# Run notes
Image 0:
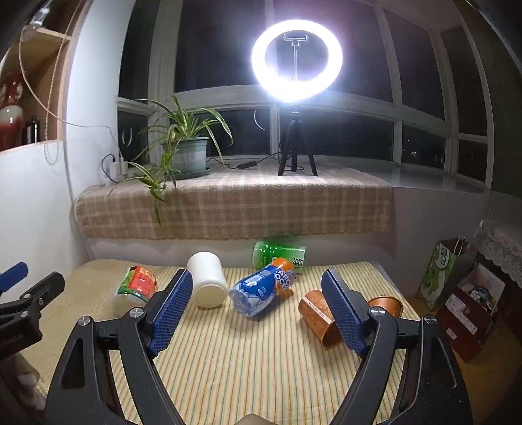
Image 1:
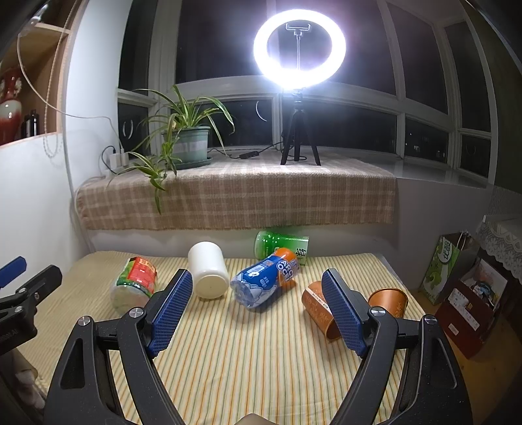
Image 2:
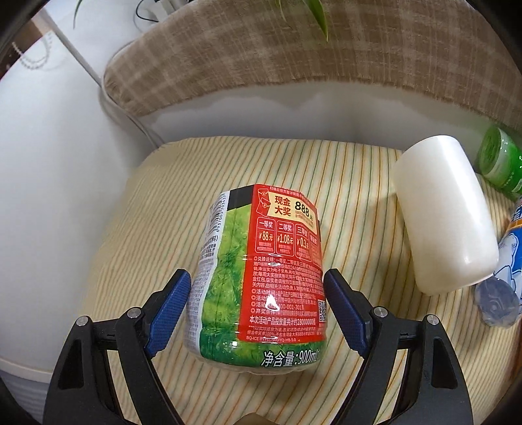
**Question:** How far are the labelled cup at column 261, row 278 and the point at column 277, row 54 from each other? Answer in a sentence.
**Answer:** From the labelled cup at column 261, row 278 to the point at column 277, row 54 it is 20.0 cm.

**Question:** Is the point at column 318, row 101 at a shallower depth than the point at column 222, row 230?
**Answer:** nope

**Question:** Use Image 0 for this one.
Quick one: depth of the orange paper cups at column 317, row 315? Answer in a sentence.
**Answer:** Looking through the camera, the orange paper cups at column 317, row 315 are about 25.7 cm away.

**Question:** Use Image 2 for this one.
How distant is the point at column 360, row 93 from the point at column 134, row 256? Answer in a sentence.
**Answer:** Measured in 3D, the distance from the point at column 134, row 256 to the point at column 360, row 93 is 32.7 cm.

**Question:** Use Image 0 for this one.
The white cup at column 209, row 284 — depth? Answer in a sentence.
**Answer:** Measured from the camera, the white cup at column 209, row 284 is 31.8 cm away.

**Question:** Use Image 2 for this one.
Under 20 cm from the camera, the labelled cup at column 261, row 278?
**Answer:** yep

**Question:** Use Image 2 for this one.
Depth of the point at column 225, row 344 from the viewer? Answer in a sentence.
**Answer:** The point at column 225, row 344 sits 7.2 cm from the camera.

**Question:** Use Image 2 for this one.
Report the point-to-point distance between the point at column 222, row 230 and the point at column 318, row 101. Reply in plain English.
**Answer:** Straight-line distance, the point at column 222, row 230 to the point at column 318, row 101: 18.7 cm.

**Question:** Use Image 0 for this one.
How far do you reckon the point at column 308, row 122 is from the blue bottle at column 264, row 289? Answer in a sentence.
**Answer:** The real-world distance between the point at column 308, row 122 and the blue bottle at column 264, row 289 is approximately 107.4 cm.

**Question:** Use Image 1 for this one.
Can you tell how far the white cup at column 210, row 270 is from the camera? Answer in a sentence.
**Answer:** The depth of the white cup at column 210, row 270 is 31.8 cm.

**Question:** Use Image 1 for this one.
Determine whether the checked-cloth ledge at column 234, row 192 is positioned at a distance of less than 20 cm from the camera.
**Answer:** nope

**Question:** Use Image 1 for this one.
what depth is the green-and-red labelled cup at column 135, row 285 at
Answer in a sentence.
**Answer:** The picture puts the green-and-red labelled cup at column 135, row 285 at a depth of 25.4 cm.

